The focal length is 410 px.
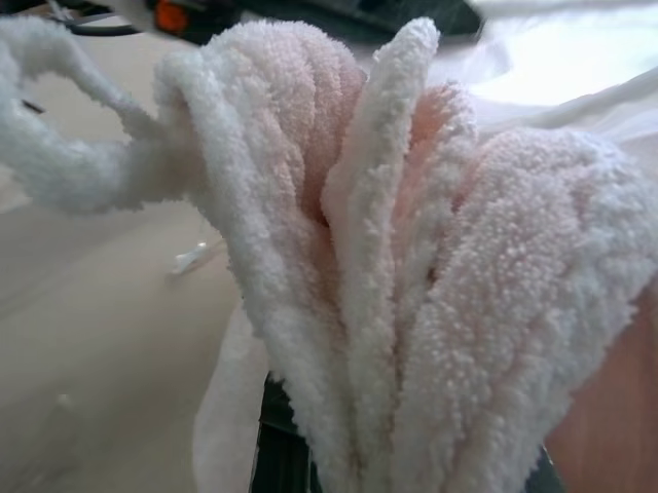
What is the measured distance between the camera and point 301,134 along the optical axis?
0.212 feet

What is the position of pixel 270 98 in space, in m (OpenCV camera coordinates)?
(-0.008, -0.023, 0.062)

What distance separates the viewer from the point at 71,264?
23.2cm

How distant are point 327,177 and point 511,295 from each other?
32 millimetres

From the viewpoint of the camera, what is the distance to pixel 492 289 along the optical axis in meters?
0.054

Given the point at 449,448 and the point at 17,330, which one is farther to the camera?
the point at 17,330

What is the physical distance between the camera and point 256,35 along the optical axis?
64 millimetres

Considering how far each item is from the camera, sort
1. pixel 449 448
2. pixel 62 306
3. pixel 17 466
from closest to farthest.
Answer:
pixel 449 448, pixel 17 466, pixel 62 306

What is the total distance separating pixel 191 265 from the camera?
0.222m

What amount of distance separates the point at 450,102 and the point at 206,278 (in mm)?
176

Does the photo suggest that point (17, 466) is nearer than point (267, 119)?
No

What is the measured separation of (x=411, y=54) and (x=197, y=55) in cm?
3.2

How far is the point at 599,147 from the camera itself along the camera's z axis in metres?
0.061

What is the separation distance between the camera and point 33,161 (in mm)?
73

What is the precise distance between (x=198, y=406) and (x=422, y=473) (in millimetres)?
133

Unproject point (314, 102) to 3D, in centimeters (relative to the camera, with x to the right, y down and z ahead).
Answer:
(-0.1, -2.4, 6.7)

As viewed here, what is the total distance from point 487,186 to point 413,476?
0.136ft

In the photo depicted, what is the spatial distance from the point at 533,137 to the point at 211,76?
1.90 inches

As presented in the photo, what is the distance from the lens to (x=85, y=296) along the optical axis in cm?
21.5

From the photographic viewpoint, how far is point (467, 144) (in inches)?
2.36

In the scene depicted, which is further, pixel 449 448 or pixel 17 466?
pixel 17 466

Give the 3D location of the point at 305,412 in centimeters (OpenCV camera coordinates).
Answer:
(-0.2, 2.3, 5.7)

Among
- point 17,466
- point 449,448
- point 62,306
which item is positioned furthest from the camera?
point 62,306
